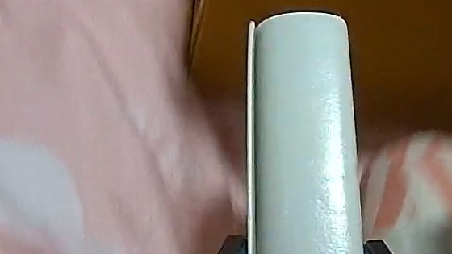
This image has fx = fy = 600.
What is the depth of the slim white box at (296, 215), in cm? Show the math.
True size ≈ 2.6 cm
Edge pixels: (248, 216), (360, 214)
Size in pixels = √((360 - 248)² + (216 - 214)²) = 112 px
Distance = focal length × true size / size in pixels = 600 × 2.6 / 112 = 13.9 cm
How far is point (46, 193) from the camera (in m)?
0.194
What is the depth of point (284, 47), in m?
0.158
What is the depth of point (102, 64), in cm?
23.5
